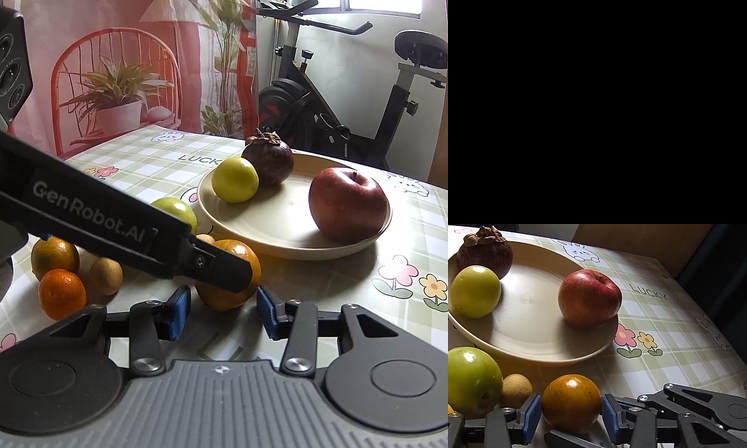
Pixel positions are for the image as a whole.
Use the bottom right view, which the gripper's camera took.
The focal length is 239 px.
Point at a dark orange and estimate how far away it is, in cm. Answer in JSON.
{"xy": [572, 403], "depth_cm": 14.6}
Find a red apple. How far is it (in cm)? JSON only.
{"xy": [589, 297], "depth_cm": 21.7}
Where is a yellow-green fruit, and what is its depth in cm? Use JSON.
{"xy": [475, 291], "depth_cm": 18.4}
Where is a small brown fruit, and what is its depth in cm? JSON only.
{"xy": [516, 391], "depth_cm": 15.8}
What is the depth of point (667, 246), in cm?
57.5
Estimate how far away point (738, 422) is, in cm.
12.9
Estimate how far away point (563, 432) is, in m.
0.15
